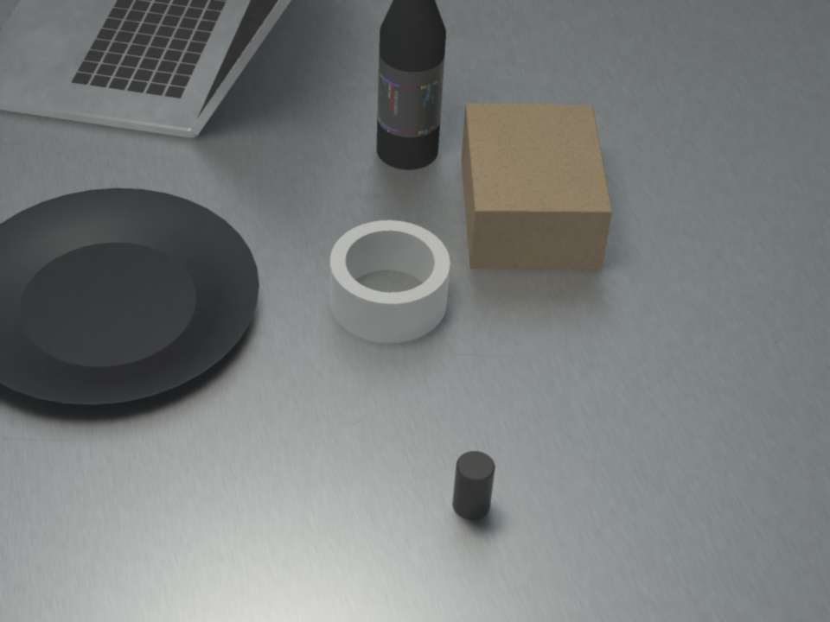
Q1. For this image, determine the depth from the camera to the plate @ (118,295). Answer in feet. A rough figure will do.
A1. 4 feet

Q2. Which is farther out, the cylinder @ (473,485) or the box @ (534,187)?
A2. the box

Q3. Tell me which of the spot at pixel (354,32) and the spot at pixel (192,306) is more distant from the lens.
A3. the spot at pixel (354,32)

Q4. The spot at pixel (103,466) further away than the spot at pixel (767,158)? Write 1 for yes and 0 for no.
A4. 0

